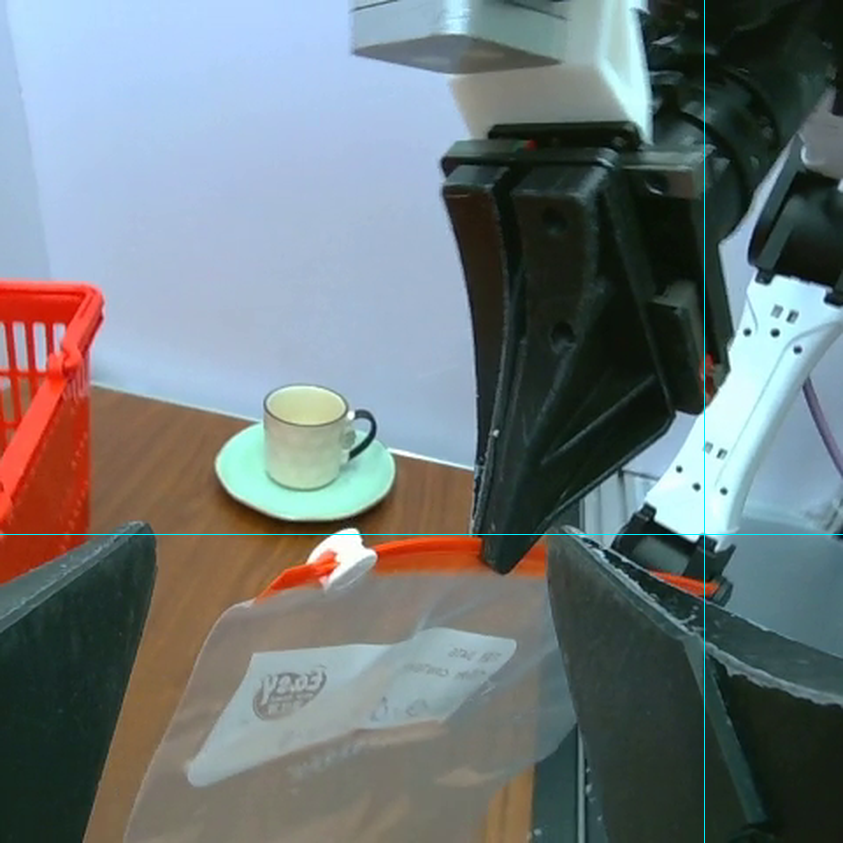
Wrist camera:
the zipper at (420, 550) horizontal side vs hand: right
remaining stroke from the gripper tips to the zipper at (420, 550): 25 millimetres
